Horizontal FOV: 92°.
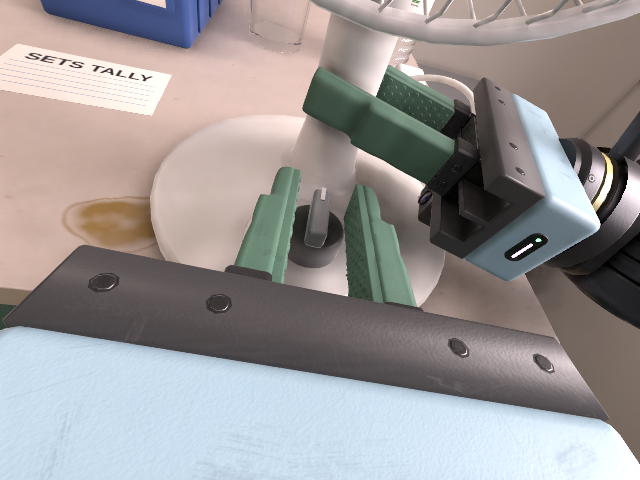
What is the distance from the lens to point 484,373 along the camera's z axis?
0.062 meters

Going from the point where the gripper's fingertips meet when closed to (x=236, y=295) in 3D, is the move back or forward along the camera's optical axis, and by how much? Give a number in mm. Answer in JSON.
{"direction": "back", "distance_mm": 90}

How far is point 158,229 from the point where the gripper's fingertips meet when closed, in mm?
97

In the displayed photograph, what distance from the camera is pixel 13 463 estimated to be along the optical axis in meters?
0.035

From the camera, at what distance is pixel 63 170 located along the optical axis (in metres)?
0.201

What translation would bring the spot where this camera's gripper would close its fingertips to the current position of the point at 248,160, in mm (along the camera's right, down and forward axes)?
(-49, -30, 52)

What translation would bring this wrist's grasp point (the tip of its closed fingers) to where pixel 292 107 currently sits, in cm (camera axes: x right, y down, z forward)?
(-3.1, -11.6, 17.2)

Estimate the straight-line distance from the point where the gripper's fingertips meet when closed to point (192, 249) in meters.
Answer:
0.078

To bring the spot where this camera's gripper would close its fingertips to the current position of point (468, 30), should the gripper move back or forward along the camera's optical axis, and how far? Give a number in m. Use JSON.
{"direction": "back", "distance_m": 0.044}

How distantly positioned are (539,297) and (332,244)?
1.233 m

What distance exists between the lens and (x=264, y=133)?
0.232 meters

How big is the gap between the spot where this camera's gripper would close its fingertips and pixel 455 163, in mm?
63

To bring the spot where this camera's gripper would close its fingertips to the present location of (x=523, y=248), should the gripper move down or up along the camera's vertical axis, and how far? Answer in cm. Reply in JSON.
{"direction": "down", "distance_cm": 2.6}

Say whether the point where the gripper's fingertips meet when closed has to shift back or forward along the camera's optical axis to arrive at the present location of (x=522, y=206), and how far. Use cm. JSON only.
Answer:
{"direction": "back", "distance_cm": 2.7}

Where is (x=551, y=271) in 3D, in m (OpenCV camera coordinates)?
(0.796, 0.108, 1.061)

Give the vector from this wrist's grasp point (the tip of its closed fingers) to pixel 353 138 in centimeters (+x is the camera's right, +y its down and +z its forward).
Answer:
(1.5, -2.7, 0.0)

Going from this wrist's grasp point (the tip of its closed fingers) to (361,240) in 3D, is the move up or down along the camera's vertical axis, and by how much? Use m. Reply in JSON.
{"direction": "down", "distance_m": 0.022}

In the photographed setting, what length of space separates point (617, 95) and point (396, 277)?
1.268 metres

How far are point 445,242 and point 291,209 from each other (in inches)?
3.11

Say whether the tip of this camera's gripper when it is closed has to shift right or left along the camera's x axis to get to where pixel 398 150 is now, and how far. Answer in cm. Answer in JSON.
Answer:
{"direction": "right", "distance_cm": 3.6}
